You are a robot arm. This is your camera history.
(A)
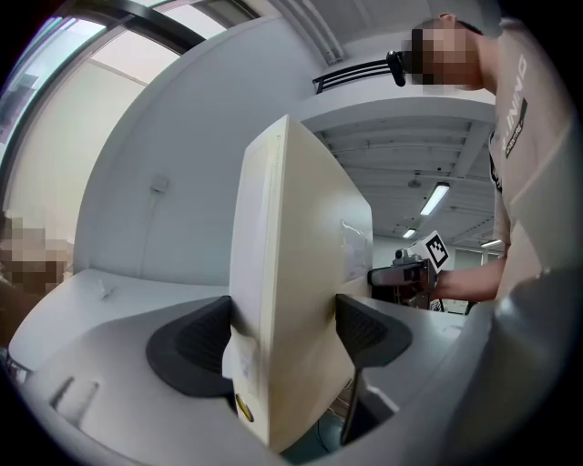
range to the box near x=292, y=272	6.8 cm
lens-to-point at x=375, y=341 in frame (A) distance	4.6 cm
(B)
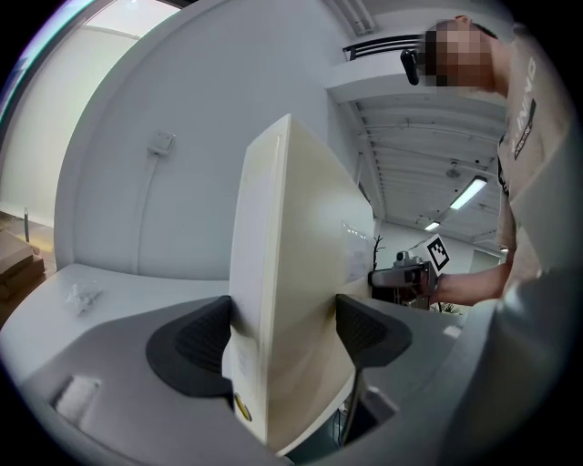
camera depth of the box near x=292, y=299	6.4 cm
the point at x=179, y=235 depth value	48.5 cm
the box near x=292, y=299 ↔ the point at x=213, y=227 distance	63.9 cm
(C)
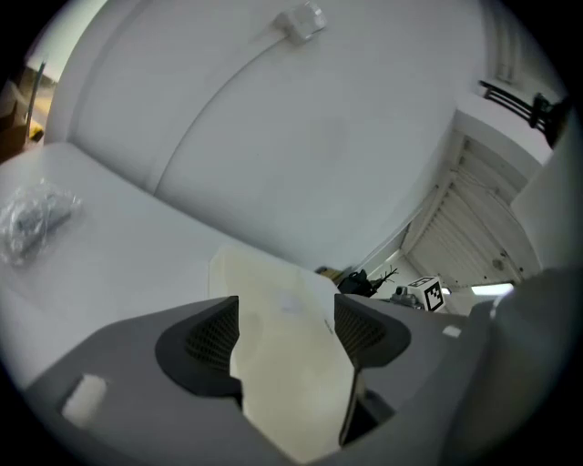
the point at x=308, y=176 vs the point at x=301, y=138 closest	The point at x=301, y=138
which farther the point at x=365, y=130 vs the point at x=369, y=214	The point at x=369, y=214
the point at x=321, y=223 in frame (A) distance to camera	9.1 cm
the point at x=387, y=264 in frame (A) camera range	428.9 cm
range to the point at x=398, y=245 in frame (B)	404.1 cm
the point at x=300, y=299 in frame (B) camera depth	6.8 cm
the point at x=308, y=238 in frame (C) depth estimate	68.1 cm
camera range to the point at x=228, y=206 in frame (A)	88.2 cm
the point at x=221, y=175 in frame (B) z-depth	56.2 cm
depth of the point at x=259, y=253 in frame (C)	40.5 cm
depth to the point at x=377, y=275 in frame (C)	368.6 cm
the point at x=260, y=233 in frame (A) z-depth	7.0 cm
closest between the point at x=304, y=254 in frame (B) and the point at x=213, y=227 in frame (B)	The point at x=304, y=254 in frame (B)
